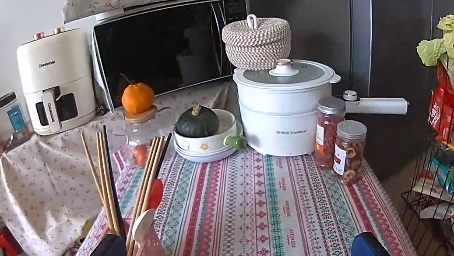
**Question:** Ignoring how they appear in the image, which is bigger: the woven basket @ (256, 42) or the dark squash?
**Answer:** woven basket

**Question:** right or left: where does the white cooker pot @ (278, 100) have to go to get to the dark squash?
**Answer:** left

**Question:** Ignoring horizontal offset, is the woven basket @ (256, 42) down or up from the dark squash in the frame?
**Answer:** up

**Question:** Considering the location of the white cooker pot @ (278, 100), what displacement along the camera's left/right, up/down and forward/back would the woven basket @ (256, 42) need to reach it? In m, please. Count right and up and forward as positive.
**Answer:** [+0.040, -0.135, -0.023]

